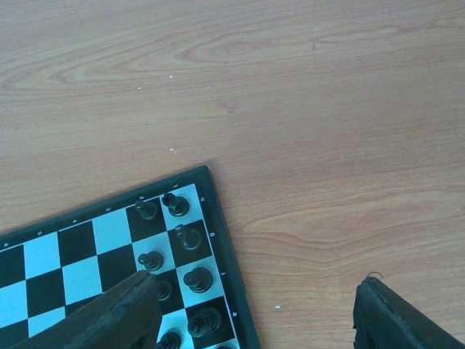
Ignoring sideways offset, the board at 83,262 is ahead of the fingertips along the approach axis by 137 millimetres.
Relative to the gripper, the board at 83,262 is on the left.
